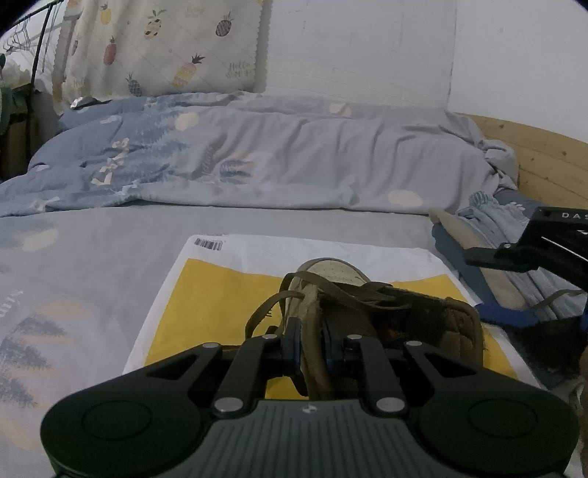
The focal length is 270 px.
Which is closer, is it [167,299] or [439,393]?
[439,393]

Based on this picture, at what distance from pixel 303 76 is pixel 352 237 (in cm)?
99.7

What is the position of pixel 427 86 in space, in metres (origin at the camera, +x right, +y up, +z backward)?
(0.639, 0.925, -1.167)

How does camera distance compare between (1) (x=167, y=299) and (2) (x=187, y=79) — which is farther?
(2) (x=187, y=79)

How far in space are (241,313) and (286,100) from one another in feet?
3.229

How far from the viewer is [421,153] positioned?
76.7 cm

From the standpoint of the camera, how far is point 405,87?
1154 millimetres

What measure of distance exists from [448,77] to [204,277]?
164.3 centimetres

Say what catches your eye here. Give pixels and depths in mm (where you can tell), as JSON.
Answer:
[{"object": "rumpled blue-grey duvet", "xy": [257, 158], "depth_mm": 686}, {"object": "worn tan shoe", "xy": [371, 305]}, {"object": "pineapple-print cloth", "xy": [158, 47], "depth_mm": 810}]

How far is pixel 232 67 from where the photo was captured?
943mm

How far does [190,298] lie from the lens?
232mm

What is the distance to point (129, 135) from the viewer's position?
0.673 m

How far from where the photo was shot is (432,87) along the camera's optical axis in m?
1.174

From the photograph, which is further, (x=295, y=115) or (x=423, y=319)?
(x=295, y=115)

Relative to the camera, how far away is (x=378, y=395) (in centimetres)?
6.2

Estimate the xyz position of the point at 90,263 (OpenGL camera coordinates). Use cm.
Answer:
(-28.0, -0.7, -26.9)

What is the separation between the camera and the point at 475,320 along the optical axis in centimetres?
14.1

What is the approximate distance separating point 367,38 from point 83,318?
1483 mm
